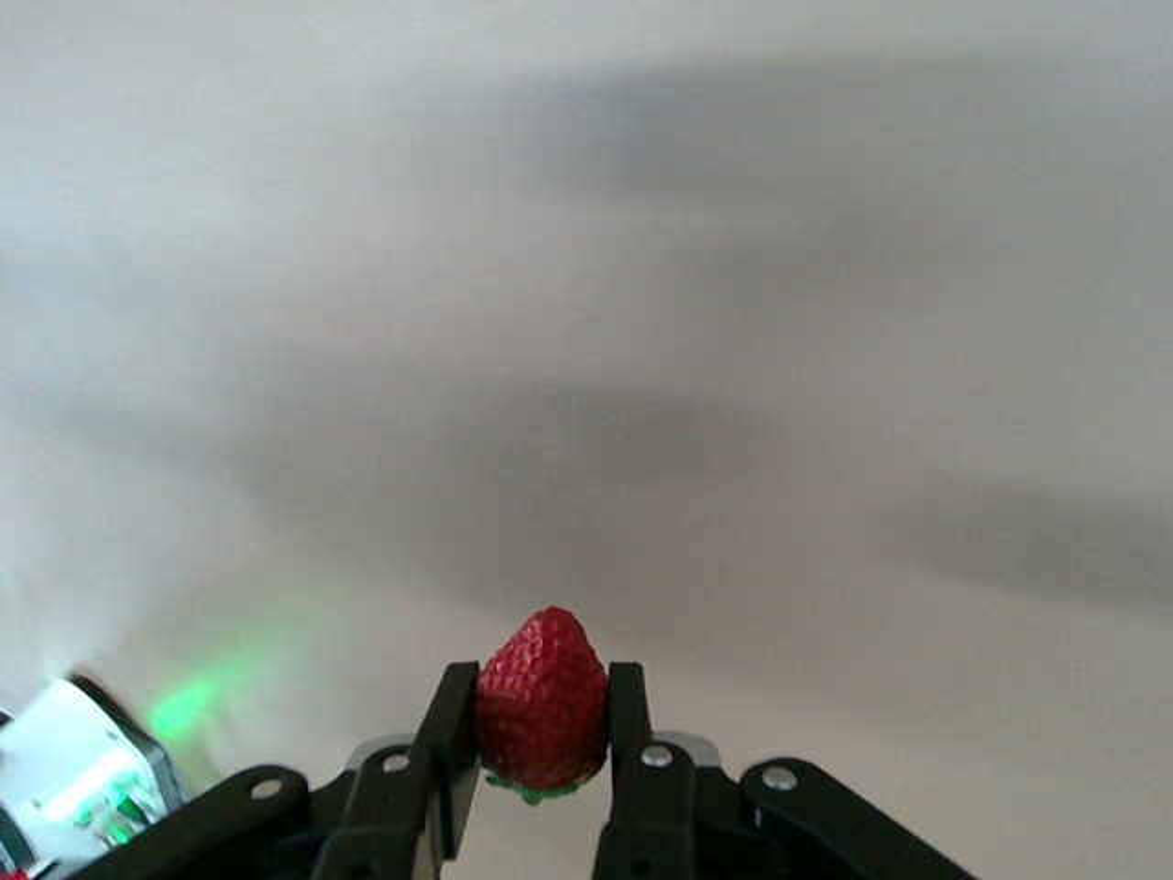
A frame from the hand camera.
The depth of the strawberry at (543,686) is 0.140m.
